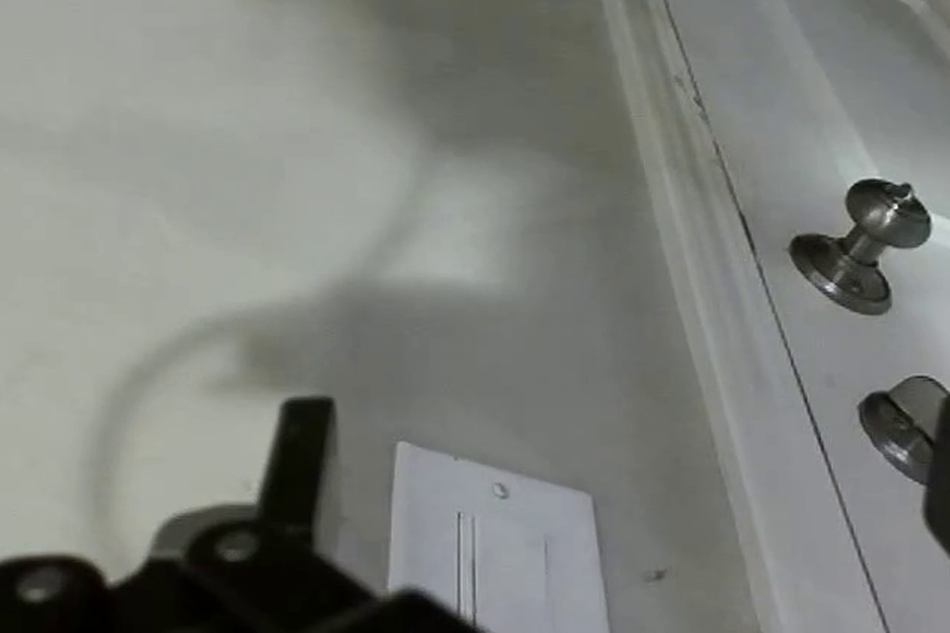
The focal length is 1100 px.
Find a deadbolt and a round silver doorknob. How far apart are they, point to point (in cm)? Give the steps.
Deadbolt: pixel (899, 410), depth ≈ 56.2 cm
Round silver doorknob: pixel (832, 260), depth ≈ 66.0 cm
Offset in the image plane ≈ 8.4 cm
Depth offset = 66.0 - 56.2 = 9.8 cm
Distance = √(offset in the image plane² + depth offset²) = √(8.4² + 9.8²) = 12.9 cm
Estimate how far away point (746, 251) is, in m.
0.62
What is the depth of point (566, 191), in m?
0.60
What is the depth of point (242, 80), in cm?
56.0
